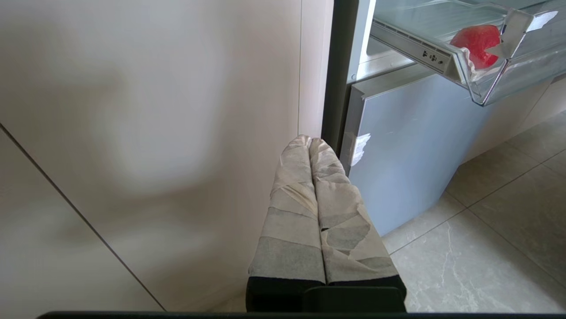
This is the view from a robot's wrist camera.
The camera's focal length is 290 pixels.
Q1. Which is the far one, the spot at pixel (x=353, y=20) or the spot at pixel (x=78, y=137)?
A1. spot at pixel (x=353, y=20)

Q2. distance from camera to the spot at pixel (x=487, y=146), in inches? No need to be exact.
A2. 56

Q3. I'd like the distance from the camera to the spot at pixel (x=130, y=302). Answer in inches. No need to be exact.
A3. 30

Q4. What's the camera depth reading for the spot at pixel (x=151, y=206), in inches? No need to be exact.
A4. 23

